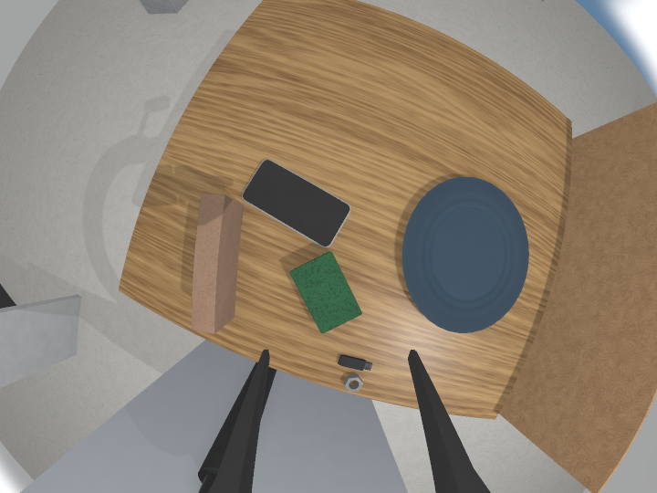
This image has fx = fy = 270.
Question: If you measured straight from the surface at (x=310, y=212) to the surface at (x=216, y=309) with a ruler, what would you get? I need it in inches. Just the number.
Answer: 7.4

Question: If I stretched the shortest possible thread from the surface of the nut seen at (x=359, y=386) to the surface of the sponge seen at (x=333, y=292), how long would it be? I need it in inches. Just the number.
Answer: 3.6

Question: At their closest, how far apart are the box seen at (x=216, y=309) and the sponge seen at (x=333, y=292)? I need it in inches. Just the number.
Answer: 3.3

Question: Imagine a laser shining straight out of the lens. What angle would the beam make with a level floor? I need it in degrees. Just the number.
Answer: 87

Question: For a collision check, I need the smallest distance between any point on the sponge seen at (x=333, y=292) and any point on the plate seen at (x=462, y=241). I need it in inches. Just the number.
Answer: 3.1

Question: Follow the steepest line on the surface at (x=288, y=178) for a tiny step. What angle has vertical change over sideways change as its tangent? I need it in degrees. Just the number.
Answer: 0

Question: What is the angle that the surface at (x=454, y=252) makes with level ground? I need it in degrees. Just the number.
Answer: 0

